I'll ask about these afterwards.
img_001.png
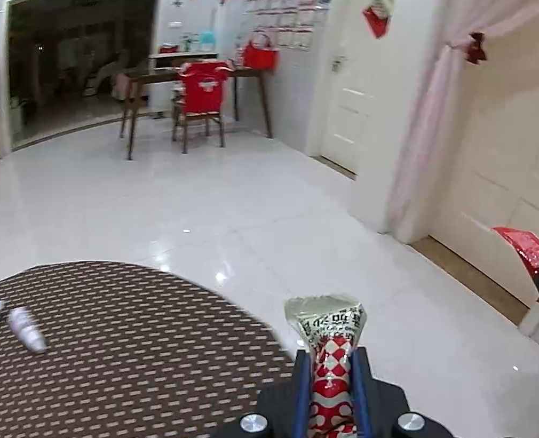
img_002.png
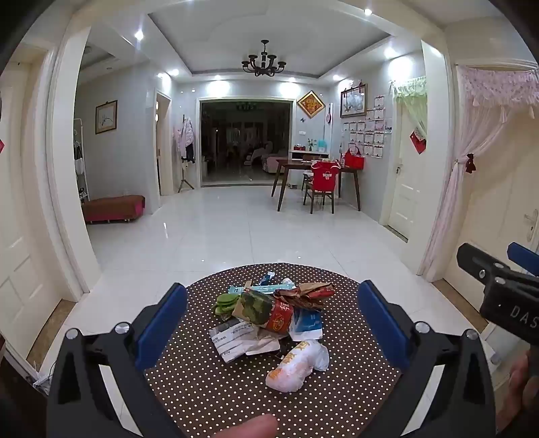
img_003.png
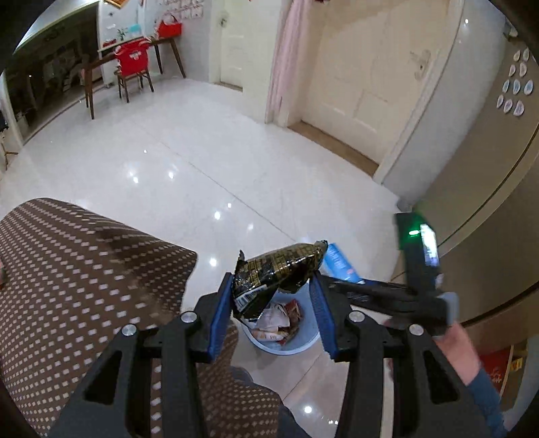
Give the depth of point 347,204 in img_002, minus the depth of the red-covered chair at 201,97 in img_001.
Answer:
0.97m
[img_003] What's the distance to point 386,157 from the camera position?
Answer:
~1.17m
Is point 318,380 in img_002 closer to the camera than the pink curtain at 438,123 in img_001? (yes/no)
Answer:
yes
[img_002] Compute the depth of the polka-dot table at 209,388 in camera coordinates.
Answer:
~0.25m
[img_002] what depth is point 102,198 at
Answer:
~2.55m
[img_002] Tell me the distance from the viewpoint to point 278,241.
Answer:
~2.23m
